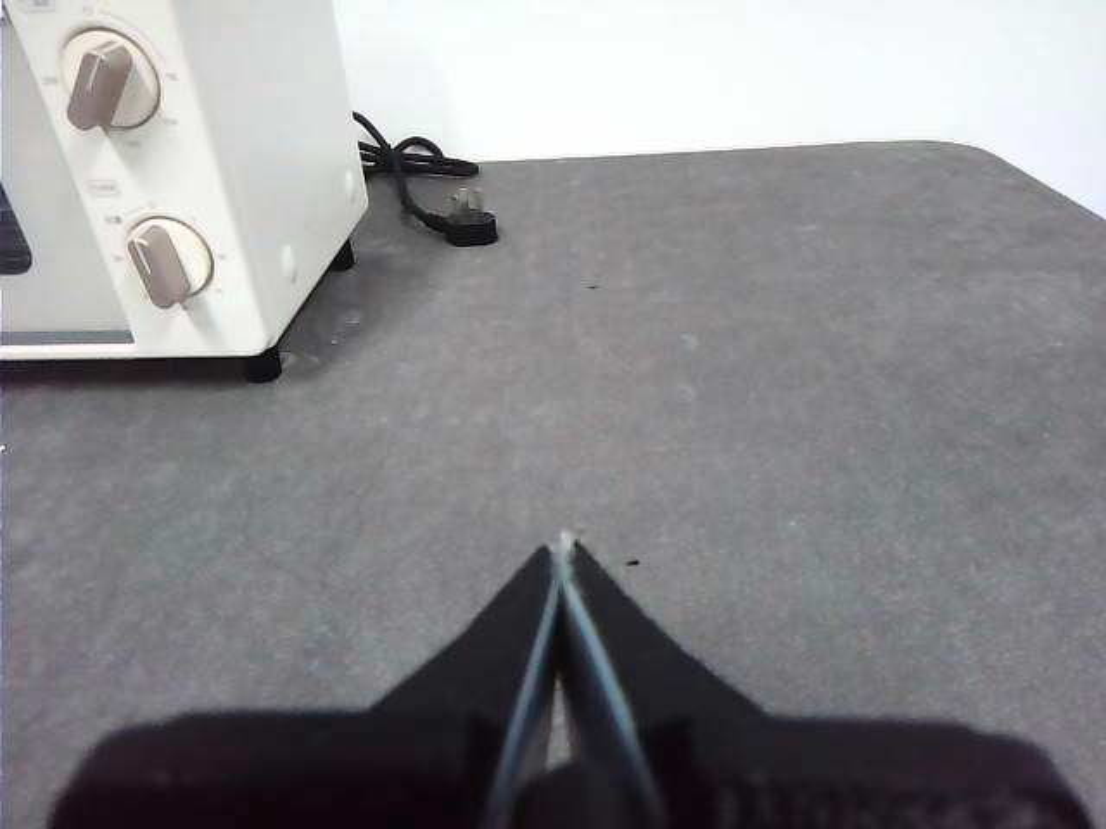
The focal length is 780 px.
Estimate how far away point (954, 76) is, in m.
0.701
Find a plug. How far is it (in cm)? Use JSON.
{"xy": [470, 225], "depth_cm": 55.6}
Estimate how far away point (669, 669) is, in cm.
8.8
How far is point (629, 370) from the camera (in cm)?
41.0
